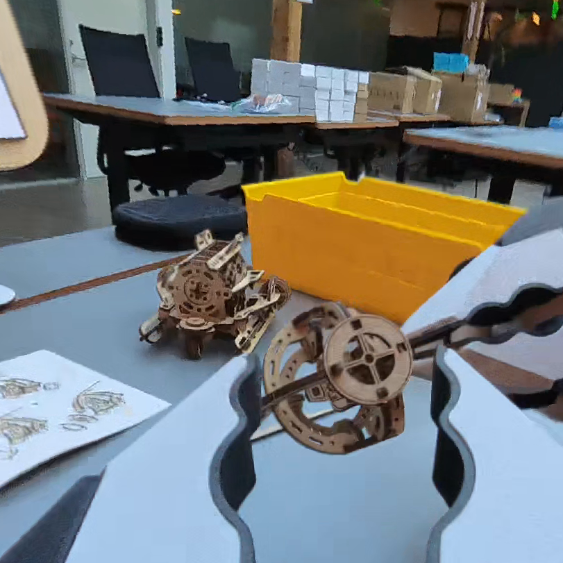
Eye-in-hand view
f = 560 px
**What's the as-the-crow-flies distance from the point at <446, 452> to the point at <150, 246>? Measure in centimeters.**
71.6 centimetres

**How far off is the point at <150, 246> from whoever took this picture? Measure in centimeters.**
78.3 centimetres

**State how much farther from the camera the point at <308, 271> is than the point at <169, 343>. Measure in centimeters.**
12.6 centimetres

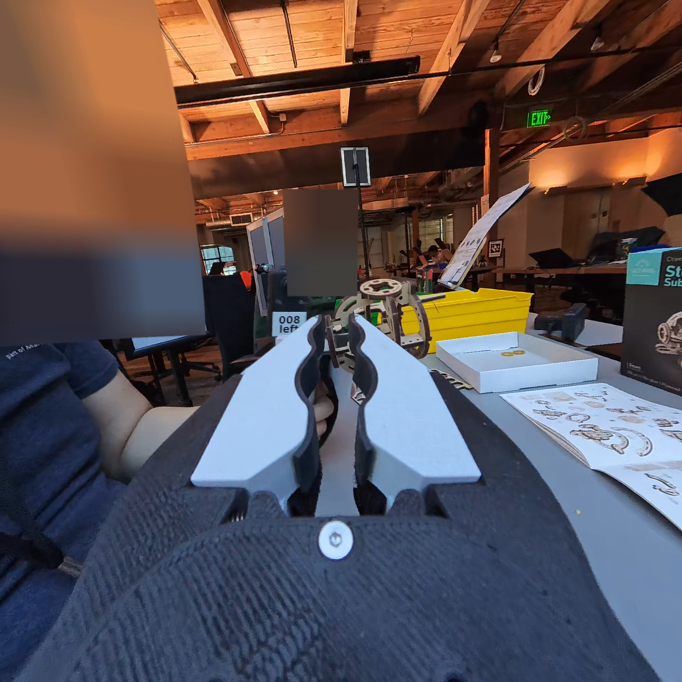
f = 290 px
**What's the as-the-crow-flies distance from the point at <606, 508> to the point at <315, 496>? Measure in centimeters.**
22.6 centimetres

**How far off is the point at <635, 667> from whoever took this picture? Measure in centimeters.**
4.0 centimetres

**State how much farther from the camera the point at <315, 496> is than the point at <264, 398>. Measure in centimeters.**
17.1 centimetres

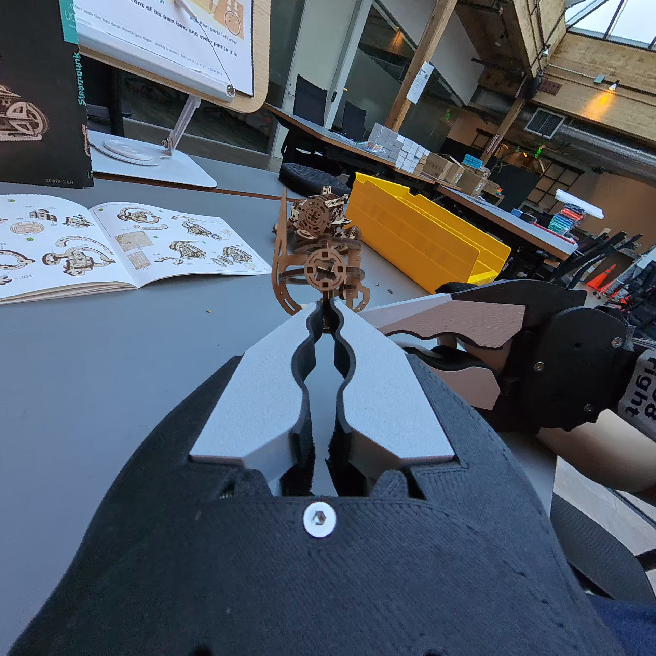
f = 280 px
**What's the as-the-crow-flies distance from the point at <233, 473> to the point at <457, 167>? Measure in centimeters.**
533.3 centimetres

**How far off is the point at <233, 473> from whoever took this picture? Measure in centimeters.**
6.2 centimetres

